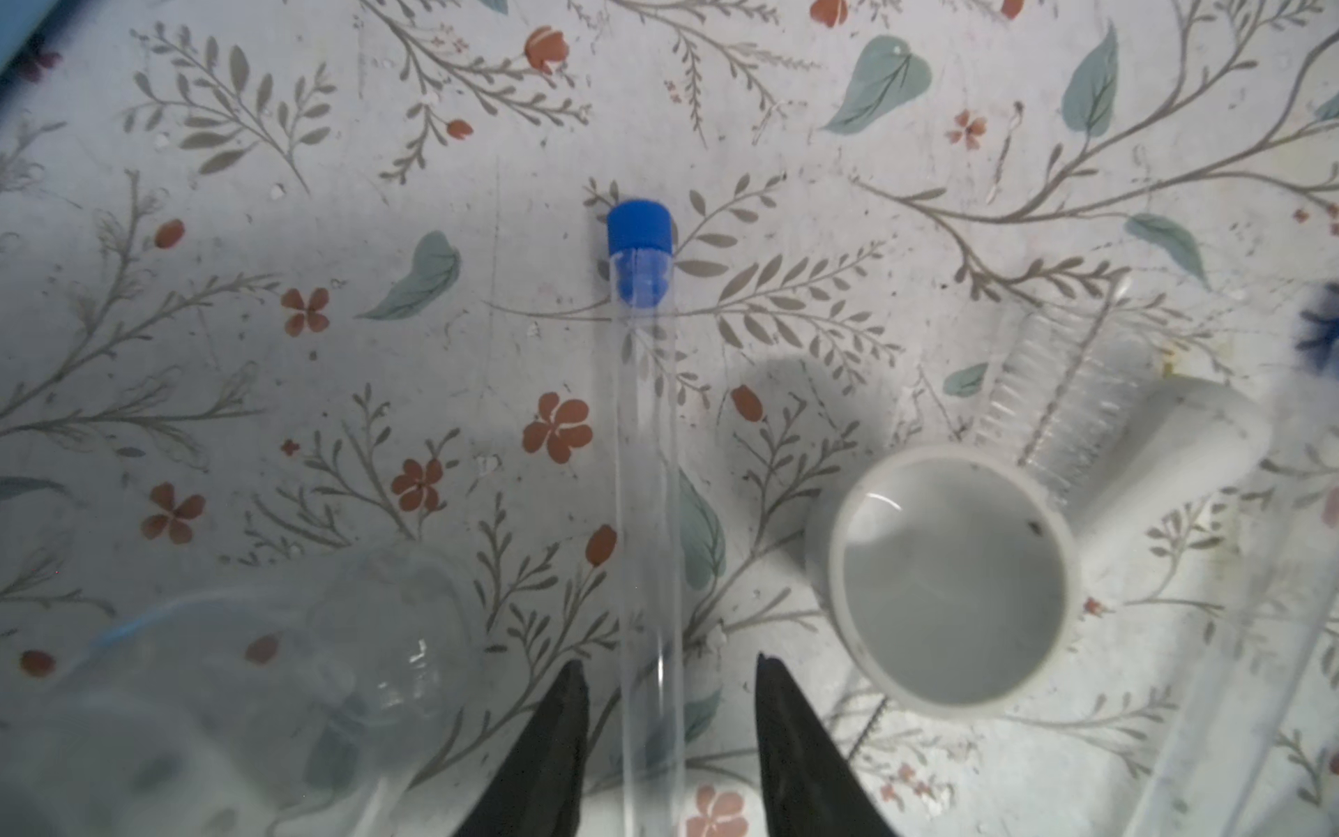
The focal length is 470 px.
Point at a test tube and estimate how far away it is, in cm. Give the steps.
Location: (657, 699)
Edges: (616, 519), (678, 517)
Apparent size = sqrt((678 - 616)^2 + (519 - 517)^2) = 62 px
Physical size ≈ 1.5 cm
Depth = focal length * physical size / apparent size = 470 * 1.5 / 62 = 11.4 cm
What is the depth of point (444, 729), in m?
0.111
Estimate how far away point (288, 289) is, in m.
0.117
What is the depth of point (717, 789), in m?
0.113
